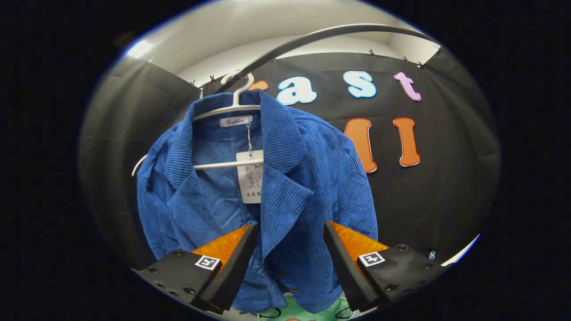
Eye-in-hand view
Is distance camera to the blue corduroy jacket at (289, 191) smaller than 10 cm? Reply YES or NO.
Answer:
NO
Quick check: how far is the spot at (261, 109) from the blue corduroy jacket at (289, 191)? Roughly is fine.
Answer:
The Euclidean distance from the spot at (261, 109) to the blue corduroy jacket at (289, 191) measures 0.14 m.
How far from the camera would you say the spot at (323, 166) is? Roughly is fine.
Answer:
The estimated depth of the spot at (323, 166) from the camera is 0.21 m.
